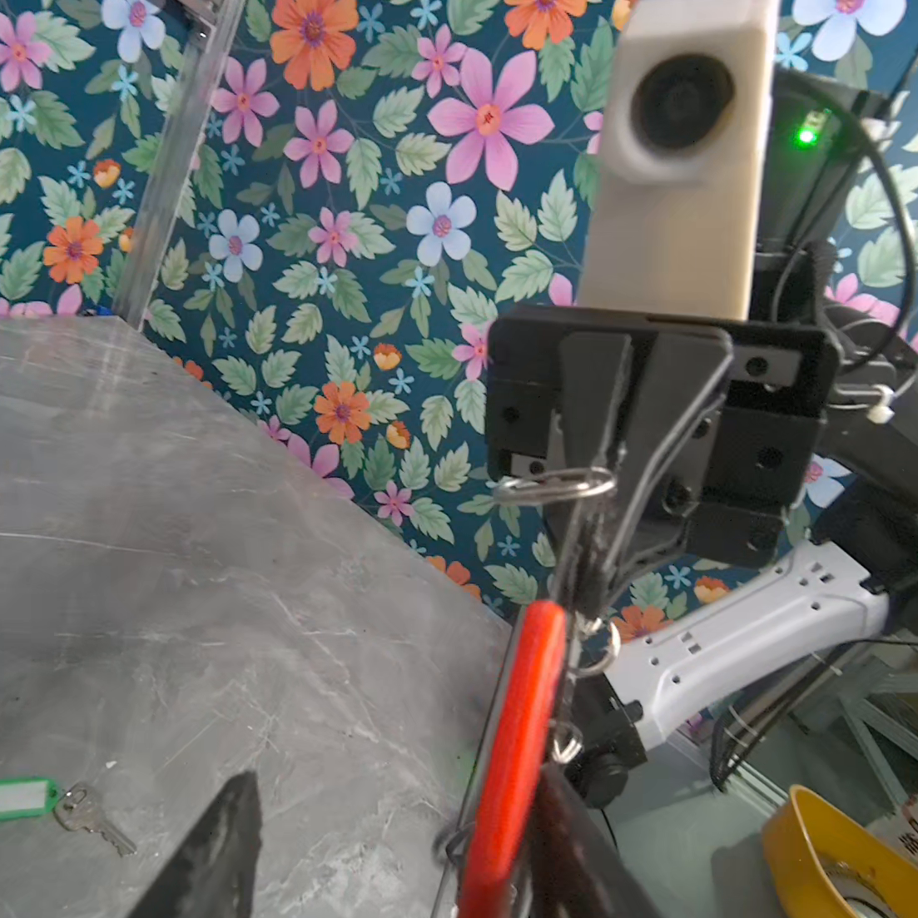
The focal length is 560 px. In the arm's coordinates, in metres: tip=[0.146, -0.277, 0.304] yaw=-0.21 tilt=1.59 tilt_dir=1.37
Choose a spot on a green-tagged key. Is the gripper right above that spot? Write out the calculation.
Green-tagged key: pixel (21, 801)
Spot straight below the gripper: below the picture
Error right in the picture ≈ -0.091 m
Error up in the picture ≈ 0.154 m
Picture right, in the arm's axes = (cos(yaw), sin(yaw)) = (cos(-0.21), sin(-0.21)) = (0.978, -0.208)
Picture up, in the arm's axes = (-sin(yaw), cos(yaw)) = (0.208, 0.978)
Move = error right × picture right + error up × picture up = -0.091 × (0.978, -0.208) + 0.154 × (0.208, 0.978) = (-0.057, 0.170) m
New position = tip + move = (0.146, -0.277) + (-0.057, 0.170) = (0.089, -0.107) m
Length of the move = √((-0.057)² + 0.170²) = 0.179 m
Lined up (within 0.02 m)? 0.179 ≥ 0.02, so no
